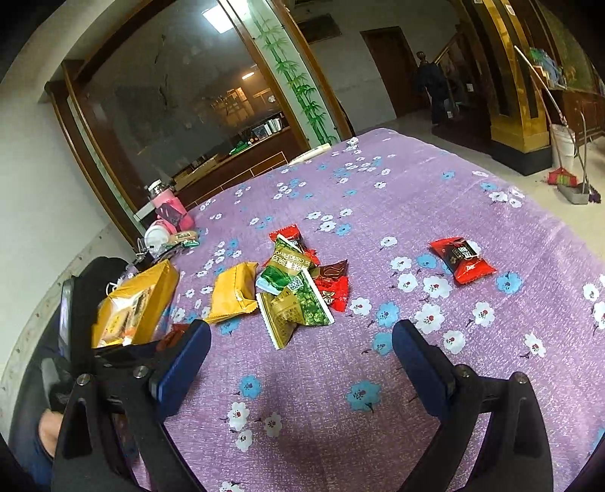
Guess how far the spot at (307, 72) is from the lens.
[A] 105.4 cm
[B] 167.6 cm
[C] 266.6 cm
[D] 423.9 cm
A
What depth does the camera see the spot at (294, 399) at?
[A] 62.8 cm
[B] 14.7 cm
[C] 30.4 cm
B
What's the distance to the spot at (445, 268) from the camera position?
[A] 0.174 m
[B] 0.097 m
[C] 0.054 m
A
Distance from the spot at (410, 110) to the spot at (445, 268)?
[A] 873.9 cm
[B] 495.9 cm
B
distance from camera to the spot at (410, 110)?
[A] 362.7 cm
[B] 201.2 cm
A
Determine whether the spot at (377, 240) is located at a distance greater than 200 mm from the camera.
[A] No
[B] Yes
B
